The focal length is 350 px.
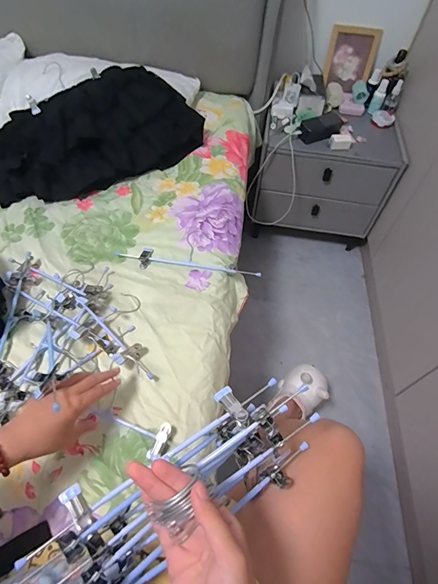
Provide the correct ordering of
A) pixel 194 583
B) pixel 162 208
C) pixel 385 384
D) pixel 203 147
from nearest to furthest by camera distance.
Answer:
pixel 194 583 < pixel 162 208 < pixel 203 147 < pixel 385 384

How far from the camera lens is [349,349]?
1.101m

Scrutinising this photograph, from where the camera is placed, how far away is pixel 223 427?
0.417m

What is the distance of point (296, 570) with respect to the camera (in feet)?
1.115

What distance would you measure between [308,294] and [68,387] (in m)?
0.917

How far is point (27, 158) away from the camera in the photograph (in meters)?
0.805

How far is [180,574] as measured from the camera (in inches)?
10.59

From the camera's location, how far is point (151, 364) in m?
0.600

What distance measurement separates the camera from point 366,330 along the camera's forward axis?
1.149m

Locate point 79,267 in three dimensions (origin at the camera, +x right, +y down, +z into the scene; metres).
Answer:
(-0.281, -0.050, 0.703)

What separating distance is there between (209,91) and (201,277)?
687mm

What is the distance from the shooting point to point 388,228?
110.6 centimetres

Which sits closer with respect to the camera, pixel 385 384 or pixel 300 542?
pixel 300 542

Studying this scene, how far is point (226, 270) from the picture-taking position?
2.301ft

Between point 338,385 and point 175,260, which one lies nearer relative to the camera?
point 175,260

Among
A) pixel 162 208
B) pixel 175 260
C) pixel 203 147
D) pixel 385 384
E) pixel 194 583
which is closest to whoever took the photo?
pixel 194 583

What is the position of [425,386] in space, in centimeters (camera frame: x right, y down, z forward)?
(48.4, 22.2, 81.4)

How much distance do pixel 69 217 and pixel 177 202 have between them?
0.247 metres

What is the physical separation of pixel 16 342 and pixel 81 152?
1.528 ft

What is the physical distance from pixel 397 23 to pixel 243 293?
0.955 m

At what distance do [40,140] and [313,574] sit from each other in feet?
3.141

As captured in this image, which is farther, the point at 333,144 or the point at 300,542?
the point at 333,144

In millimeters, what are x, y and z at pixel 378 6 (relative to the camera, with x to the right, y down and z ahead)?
(459, -822, 1000)
